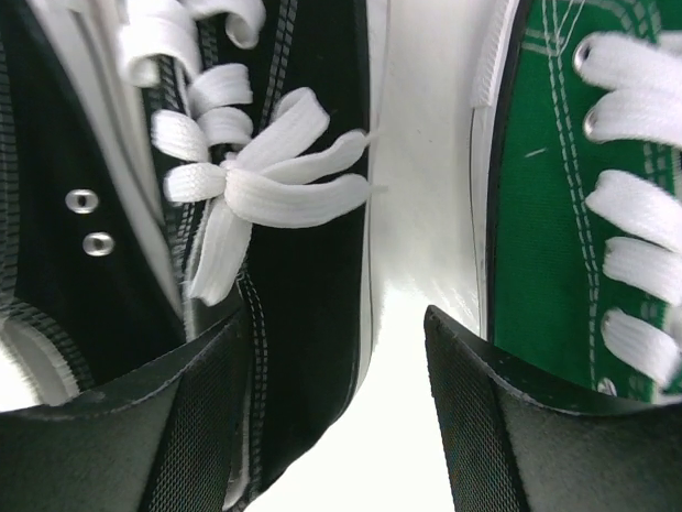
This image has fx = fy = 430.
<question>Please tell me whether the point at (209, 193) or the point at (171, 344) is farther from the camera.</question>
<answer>The point at (171, 344).</answer>
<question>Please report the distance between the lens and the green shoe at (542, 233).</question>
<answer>12.4 cm.</answer>
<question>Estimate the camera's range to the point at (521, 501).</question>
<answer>7.0 cm.</answer>
